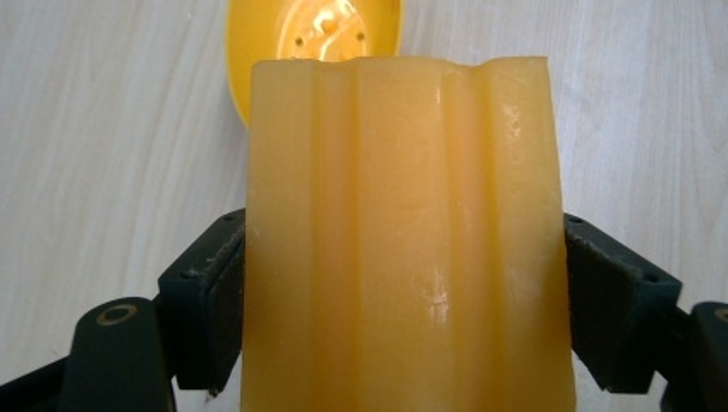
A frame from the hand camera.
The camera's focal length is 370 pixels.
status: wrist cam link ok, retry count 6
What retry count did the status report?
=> 6 retries
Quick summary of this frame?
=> A black gripper has a ridged yellow-orange block between its jaws, with part of a yellow bowl-like container behind it on a pale wood-grain surface.
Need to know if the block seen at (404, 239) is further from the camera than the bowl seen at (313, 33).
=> nope
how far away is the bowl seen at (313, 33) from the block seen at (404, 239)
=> 16 centimetres
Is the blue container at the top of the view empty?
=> The container at the top is yellow, not blue.
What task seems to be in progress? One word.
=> Grasping
